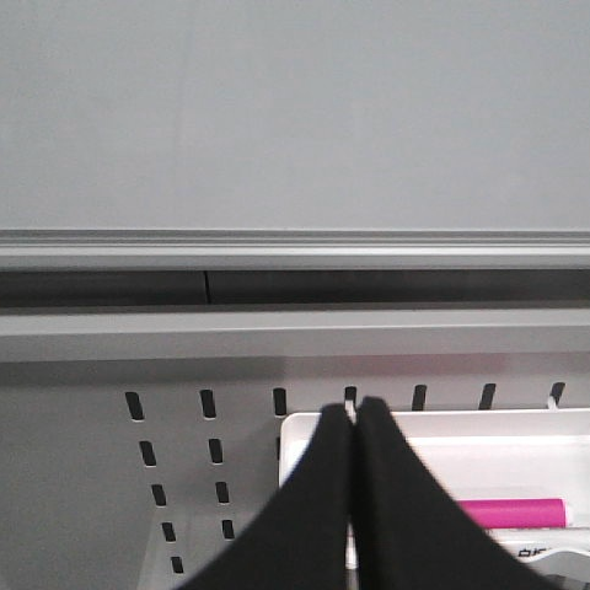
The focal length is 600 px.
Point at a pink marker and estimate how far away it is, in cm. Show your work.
Pixel: (513, 511)
Opposite edges: (512, 499), (512, 529)
Size in pixels = 529 - 499 = 30 px
Physical size: about 1.5 cm
Depth = focal length * physical size / size in pixels = 600 * 1.5 / 30 = 30.0 cm
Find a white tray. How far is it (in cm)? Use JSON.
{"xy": [451, 430], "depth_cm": 34.9}
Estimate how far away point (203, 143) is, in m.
0.23
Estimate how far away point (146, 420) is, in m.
0.34
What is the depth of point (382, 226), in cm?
26.4
